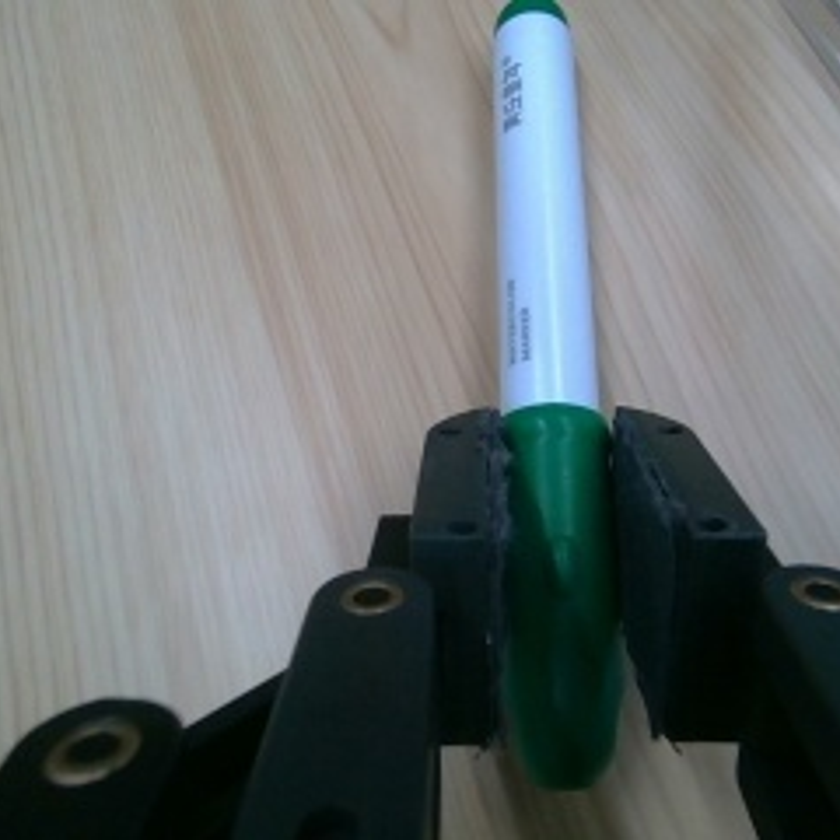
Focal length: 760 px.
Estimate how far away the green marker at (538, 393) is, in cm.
9.6
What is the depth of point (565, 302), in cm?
9.8
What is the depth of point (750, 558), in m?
0.068
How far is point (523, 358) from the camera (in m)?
0.096
